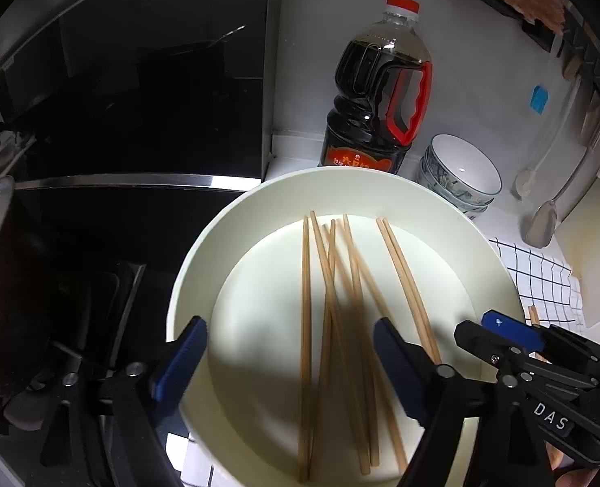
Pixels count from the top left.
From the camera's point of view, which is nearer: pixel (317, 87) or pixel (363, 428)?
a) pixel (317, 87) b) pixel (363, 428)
b
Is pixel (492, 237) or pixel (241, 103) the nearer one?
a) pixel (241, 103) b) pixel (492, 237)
a
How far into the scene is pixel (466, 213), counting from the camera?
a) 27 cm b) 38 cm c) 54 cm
a
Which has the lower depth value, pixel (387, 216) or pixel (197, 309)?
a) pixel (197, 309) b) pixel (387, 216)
a
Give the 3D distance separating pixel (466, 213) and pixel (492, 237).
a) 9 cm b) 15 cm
a
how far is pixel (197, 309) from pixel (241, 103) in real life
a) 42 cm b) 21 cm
b
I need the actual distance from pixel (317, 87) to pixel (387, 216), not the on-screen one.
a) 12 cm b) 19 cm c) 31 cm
b
